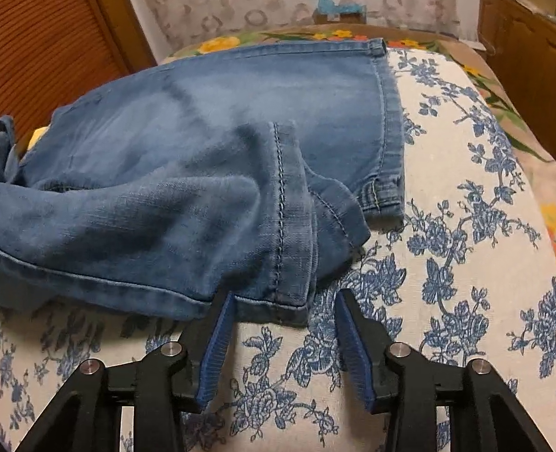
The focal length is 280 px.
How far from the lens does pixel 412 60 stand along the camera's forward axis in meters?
0.242

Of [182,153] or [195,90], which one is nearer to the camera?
[182,153]

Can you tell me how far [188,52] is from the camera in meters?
1.130

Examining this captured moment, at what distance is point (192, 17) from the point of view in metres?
1.593

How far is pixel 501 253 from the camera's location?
11.9 cm

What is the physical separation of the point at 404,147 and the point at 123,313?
20.8 cm

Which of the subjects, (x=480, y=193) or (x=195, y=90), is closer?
(x=480, y=193)

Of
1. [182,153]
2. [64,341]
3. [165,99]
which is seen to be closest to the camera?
[64,341]

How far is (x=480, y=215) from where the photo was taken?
13.5 centimetres

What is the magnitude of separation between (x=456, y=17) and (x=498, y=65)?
0.437m

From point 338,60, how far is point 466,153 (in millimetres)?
159

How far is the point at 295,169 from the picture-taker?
127mm

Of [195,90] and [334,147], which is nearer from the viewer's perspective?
[334,147]

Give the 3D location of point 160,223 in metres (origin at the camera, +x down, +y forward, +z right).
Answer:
(-0.001, 0.118, -0.052)

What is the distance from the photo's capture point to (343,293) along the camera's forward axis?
111 mm

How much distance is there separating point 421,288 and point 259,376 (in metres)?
0.087

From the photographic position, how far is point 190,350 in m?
0.079

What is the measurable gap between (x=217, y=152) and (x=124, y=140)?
0.561 feet

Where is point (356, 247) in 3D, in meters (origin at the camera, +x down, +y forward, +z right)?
(0.010, 0.133, 0.038)

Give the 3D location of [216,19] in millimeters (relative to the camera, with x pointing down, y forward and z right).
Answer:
(-1480, 1606, -450)

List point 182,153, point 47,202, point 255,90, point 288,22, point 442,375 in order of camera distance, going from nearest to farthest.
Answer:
1. point 442,375
2. point 47,202
3. point 182,153
4. point 255,90
5. point 288,22

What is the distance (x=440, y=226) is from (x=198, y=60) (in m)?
0.320

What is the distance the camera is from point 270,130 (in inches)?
5.42
